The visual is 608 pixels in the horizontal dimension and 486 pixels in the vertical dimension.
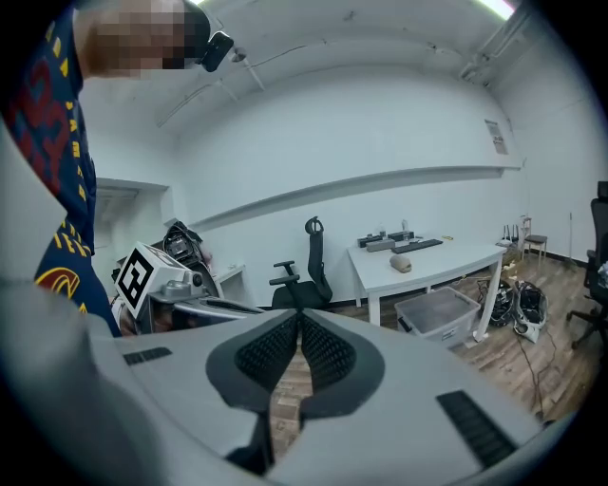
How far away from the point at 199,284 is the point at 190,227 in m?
2.362

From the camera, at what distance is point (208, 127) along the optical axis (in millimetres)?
1543

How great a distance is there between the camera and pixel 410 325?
0.790 metres

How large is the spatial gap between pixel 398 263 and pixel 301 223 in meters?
1.141

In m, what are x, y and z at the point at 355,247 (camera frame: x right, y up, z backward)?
(0.555, -0.084, -1.508)

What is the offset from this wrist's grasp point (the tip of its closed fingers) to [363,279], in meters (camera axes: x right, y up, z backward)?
(0.321, -0.162, -0.616)

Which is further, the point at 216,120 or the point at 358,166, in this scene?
the point at 216,120

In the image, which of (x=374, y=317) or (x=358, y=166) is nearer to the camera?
(x=374, y=317)

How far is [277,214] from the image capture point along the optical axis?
1682 mm

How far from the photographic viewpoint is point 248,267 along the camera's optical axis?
1.849 m

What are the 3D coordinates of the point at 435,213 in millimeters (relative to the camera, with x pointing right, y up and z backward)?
(1537, 311, -1326)

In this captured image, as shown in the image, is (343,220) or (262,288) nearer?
(343,220)

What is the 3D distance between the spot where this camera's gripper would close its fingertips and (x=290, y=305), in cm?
132.4

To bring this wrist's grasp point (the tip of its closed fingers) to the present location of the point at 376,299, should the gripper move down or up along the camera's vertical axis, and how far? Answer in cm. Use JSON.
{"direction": "down", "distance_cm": 24.5}

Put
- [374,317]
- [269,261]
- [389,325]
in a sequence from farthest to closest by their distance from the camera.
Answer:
1. [269,261]
2. [389,325]
3. [374,317]

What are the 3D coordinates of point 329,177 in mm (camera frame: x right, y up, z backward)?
(249, 640, -1386)

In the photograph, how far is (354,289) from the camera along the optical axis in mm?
1623

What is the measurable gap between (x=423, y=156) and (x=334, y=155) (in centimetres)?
98.6

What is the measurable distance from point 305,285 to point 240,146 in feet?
5.989

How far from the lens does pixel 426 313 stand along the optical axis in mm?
864

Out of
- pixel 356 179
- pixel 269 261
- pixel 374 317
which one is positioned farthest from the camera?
pixel 269 261

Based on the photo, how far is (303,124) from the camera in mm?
1345

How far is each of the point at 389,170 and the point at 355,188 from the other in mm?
408

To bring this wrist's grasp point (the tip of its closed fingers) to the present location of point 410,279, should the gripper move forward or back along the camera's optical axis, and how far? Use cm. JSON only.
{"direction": "forward", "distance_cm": 46.7}

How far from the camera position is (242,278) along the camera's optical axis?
6.021 ft

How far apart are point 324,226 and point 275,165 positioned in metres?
0.879

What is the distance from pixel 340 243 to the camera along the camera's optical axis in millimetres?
1595
